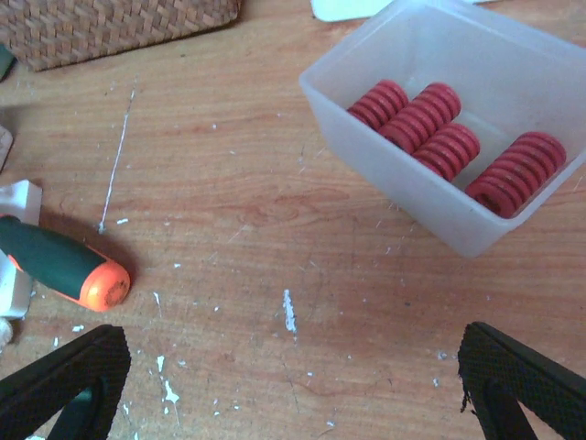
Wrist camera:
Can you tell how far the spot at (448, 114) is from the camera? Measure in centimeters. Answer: approx. 23.7 centimeters
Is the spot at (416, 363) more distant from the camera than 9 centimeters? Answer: yes
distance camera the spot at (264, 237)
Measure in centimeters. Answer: approx. 25.4 centimeters
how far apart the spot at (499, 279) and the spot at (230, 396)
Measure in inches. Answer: approx. 6.9 inches
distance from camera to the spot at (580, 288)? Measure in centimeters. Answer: approx. 19.8 centimeters
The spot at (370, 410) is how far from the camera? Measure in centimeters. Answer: approx. 19.5 centimeters
